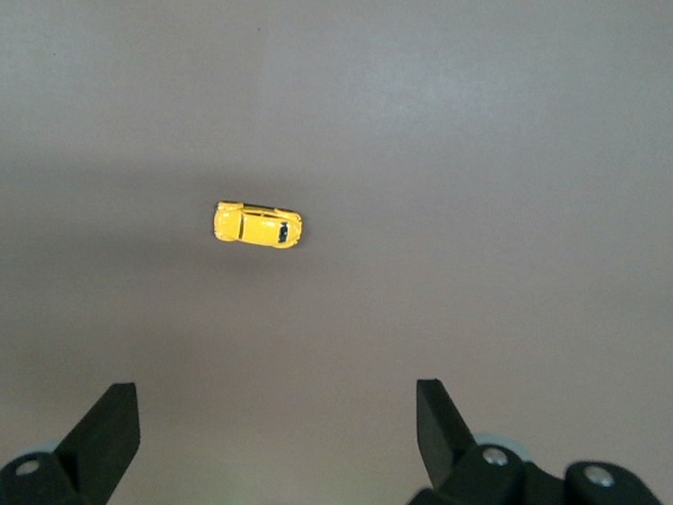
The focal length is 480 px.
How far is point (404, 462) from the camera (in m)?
0.640
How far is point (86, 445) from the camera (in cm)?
11.6
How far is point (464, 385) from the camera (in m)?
0.615
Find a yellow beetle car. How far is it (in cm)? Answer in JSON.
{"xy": [246, 223], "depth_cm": 54.7}
